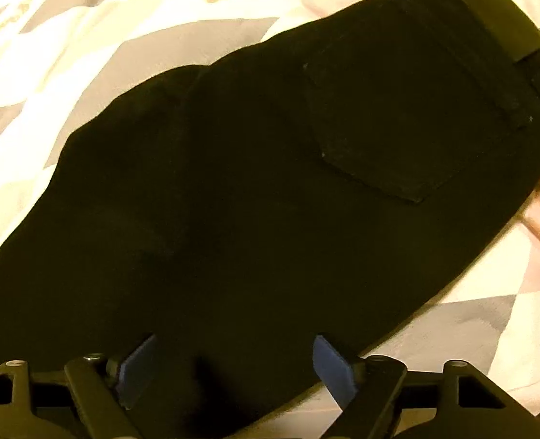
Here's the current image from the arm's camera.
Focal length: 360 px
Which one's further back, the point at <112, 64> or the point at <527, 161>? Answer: the point at <112, 64>
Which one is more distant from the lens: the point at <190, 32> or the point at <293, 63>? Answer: the point at <190, 32>
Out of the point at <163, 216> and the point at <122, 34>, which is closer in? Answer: the point at <163, 216>
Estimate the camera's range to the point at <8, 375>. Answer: 67mm
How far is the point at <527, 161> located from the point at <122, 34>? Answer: 357mm
